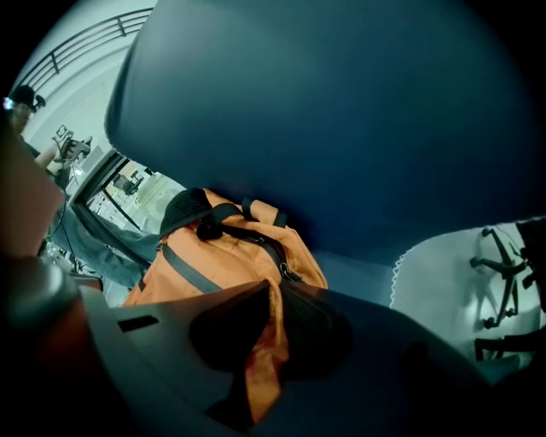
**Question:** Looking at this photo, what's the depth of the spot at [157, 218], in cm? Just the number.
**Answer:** 66.2

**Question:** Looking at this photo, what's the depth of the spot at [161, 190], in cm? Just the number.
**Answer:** 64.7

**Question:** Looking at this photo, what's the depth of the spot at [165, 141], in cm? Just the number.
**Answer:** 11.4

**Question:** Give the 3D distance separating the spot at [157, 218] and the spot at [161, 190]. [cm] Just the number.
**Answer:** 18.5

